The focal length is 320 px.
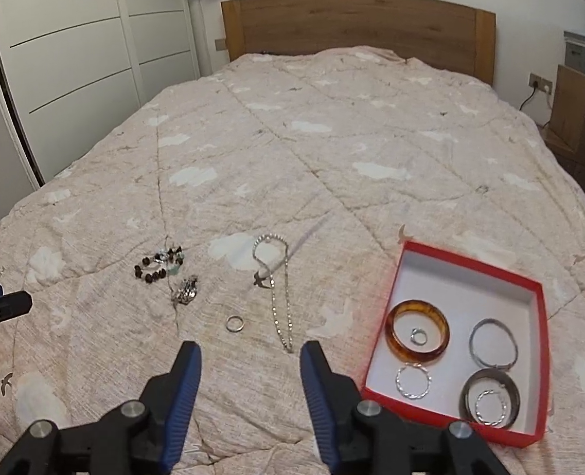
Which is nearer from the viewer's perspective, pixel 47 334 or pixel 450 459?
pixel 450 459

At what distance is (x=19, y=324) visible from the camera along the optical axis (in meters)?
0.323

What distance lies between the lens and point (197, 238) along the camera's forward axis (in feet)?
1.467

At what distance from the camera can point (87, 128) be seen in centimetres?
110.9

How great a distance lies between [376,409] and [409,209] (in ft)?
1.501

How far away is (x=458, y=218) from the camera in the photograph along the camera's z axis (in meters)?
0.477

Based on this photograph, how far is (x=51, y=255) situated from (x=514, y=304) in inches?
28.02

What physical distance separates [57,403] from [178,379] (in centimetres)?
31.1

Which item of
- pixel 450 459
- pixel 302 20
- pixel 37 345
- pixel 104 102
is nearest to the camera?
pixel 450 459

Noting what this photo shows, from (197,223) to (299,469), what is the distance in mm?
374

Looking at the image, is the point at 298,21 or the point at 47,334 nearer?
the point at 47,334

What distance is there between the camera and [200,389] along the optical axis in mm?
269

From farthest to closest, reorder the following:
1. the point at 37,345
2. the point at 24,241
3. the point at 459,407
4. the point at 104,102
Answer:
the point at 104,102
the point at 24,241
the point at 37,345
the point at 459,407

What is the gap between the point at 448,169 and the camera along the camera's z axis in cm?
61.8

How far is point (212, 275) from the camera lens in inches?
15.18

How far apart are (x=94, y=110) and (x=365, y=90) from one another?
1.137 m

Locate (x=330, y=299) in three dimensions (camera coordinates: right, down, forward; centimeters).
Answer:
(4.3, 6.9, 34.8)

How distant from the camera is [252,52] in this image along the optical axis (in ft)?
5.496

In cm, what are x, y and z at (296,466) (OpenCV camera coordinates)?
(0.9, 18.6, 21.0)

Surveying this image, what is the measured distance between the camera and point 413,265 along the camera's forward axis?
1.263ft

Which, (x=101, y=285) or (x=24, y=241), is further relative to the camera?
(x=24, y=241)

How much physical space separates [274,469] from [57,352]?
30.4 centimetres

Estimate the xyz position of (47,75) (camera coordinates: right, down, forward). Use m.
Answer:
(-0.915, -0.674, 0.831)
